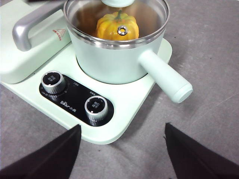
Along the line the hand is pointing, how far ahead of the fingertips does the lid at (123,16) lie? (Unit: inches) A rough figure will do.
9
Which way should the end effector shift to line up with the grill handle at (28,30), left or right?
left
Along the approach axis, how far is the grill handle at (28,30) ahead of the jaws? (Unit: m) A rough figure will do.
0.18
